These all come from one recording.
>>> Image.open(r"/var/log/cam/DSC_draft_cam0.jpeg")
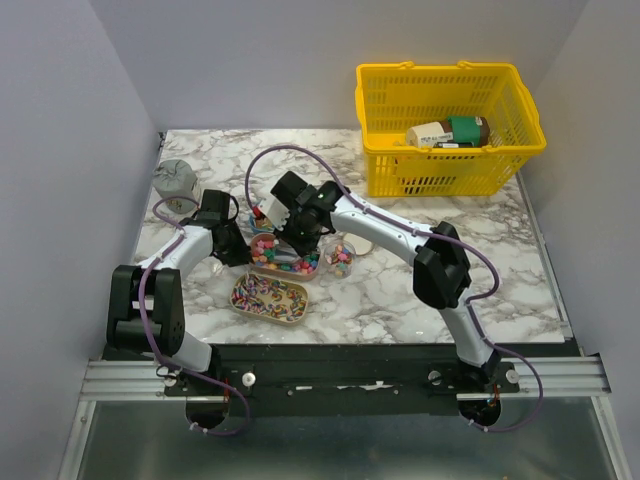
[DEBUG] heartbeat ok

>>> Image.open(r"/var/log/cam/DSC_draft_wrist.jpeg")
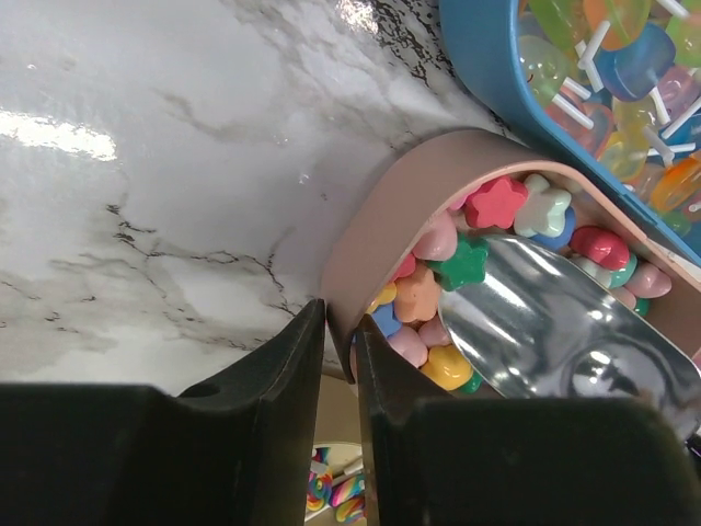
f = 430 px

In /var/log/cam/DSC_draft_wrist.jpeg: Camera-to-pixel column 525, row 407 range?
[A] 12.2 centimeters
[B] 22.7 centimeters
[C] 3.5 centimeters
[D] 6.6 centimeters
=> [C]
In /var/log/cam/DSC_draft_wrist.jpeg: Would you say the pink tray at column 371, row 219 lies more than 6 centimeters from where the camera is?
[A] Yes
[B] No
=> [A]
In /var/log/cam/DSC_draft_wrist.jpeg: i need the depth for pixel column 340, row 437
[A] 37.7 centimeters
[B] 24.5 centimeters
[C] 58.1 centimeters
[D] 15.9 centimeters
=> [D]
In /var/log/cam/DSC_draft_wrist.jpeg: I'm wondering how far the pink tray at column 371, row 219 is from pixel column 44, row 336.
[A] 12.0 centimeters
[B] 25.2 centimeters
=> [A]
